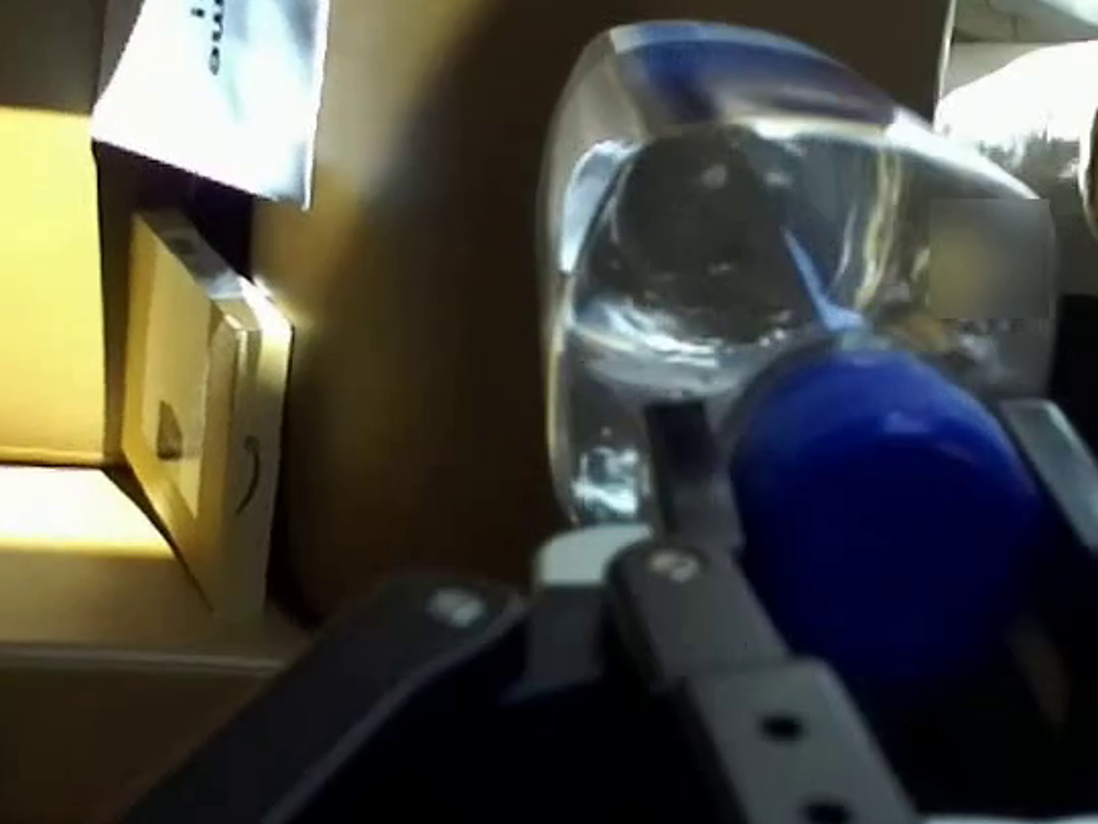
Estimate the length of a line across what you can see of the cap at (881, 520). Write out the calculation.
True size ~ 3.4 cm
Opposite edges: (748, 414), (1013, 625)
Size in the image = sqrt((1013 - 748)**2 + (625 - 414)**2) = 339 px
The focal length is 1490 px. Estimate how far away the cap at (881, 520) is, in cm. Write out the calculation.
Distance from the camera = focal length * true size / size in the image = 1490 * 3.4 / 339 = 14.9 cm
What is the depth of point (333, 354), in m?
0.723
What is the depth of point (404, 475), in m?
0.680
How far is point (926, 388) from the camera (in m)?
0.150
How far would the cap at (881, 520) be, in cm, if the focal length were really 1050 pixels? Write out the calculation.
Distance from the camera = focal length * true size / size in the image = 1050 * 3.4 / 339 = 10.5 cm
